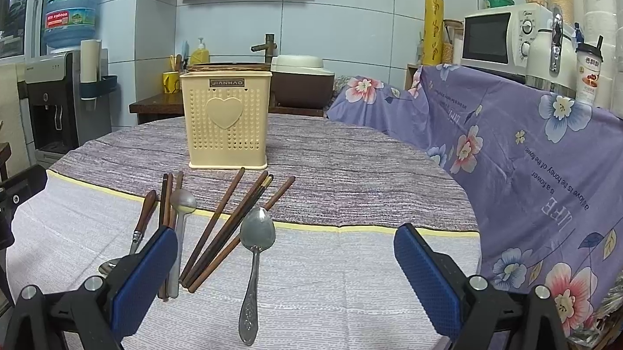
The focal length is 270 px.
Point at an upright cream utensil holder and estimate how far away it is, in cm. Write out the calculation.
Pixel: (227, 121)
Edge pixels: (185, 116), (267, 118)
Span in pixels = sqrt((267 - 185)**2 + (118 - 116)**2) = 82 px
Real span ~ 13.2 cm
Distance = focal length * real span / span in pixels = 270 * 13.2 / 82 = 43.5 cm
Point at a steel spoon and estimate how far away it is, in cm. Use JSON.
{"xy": [255, 252], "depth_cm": 25.7}
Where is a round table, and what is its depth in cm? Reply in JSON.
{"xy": [328, 348], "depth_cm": 15.3}
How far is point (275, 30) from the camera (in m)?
1.313
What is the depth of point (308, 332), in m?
0.168
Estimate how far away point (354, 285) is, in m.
0.214
